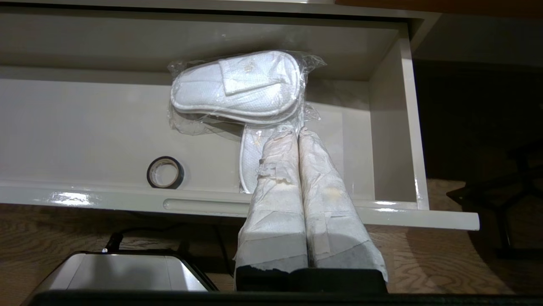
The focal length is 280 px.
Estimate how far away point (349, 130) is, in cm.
53.0
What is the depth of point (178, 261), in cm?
59.4
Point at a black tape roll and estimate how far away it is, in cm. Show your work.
Position in the image: (163, 160)
Opposite edges: (147, 171), (183, 173)
Size in the image = √((183 - 147)² + (173 - 171)²) = 36 px
True size ≈ 6.7 cm
Distance from the camera = focal length × true size / size in the image = 280 × 6.7 / 36 = 52.1 cm
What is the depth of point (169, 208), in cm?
31.2
